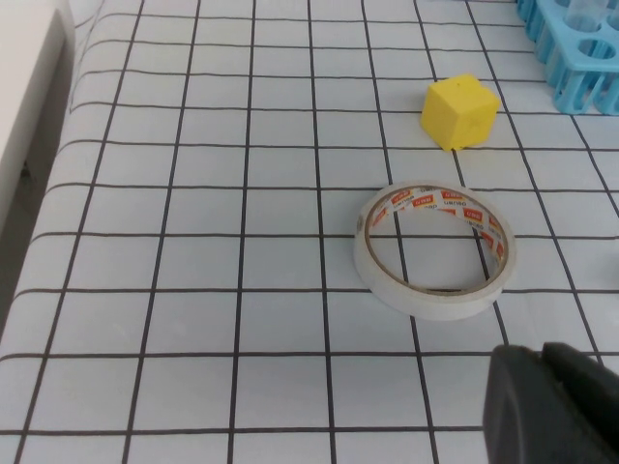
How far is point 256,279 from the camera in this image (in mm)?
361

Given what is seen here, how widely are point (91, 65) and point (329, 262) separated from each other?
0.920 ft

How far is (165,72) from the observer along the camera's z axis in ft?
1.618

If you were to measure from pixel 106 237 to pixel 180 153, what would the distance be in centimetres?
8.9

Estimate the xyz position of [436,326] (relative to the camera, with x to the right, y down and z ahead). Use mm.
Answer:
(73, 51, 346)

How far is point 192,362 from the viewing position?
1.062 feet

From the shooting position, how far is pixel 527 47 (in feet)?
1.796

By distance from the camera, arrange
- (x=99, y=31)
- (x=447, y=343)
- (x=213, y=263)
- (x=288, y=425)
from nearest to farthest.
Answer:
(x=288, y=425)
(x=447, y=343)
(x=213, y=263)
(x=99, y=31)

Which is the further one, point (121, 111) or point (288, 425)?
point (121, 111)

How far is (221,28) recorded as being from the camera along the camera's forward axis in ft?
1.780

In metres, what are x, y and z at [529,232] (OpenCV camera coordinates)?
(0.146, -0.004, 0.398)

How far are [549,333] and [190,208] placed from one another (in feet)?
0.785

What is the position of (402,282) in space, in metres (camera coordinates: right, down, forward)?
(0.053, 0.026, 0.342)

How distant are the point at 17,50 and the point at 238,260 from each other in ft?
1.238

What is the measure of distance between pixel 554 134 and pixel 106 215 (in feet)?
1.119

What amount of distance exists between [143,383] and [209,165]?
6.72 inches

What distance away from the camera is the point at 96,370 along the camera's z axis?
318 millimetres

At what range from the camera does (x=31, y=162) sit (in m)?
0.557

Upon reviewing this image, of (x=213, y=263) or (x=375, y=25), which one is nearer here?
(x=213, y=263)

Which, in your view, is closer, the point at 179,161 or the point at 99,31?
the point at 179,161

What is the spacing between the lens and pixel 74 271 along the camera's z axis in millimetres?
359

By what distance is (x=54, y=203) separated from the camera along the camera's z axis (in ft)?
1.290

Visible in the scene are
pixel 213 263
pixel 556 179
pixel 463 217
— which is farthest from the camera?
pixel 556 179
